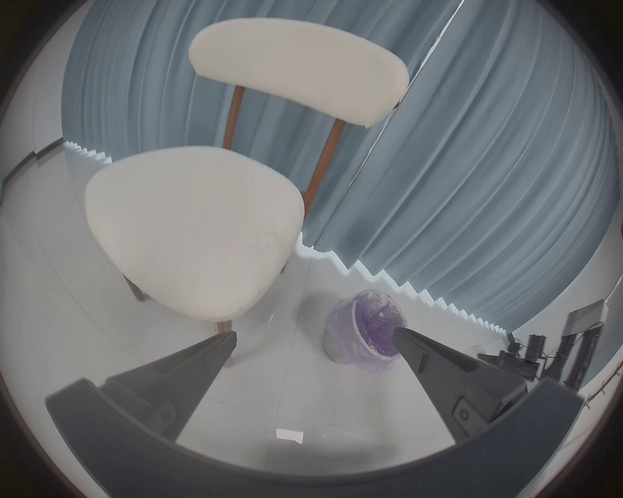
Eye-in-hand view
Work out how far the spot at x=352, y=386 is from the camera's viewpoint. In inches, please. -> 19.9
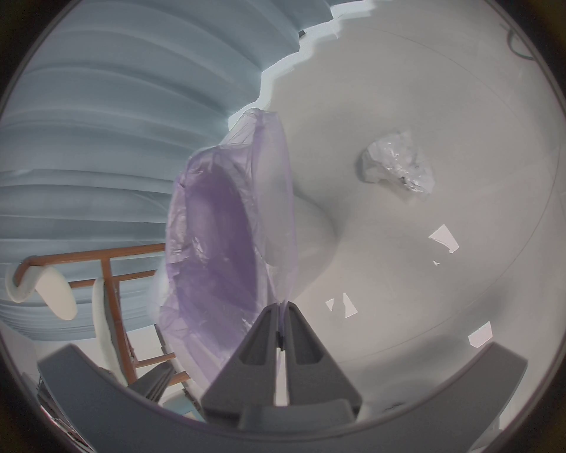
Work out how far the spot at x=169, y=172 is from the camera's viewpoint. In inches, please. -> 17.5
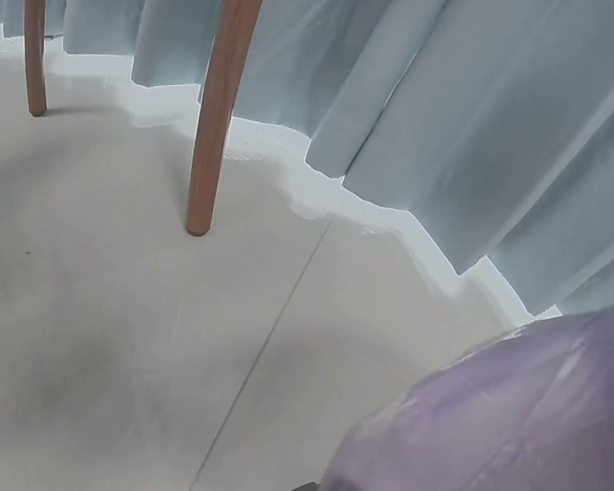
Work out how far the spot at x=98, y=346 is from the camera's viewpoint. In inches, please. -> 9.5
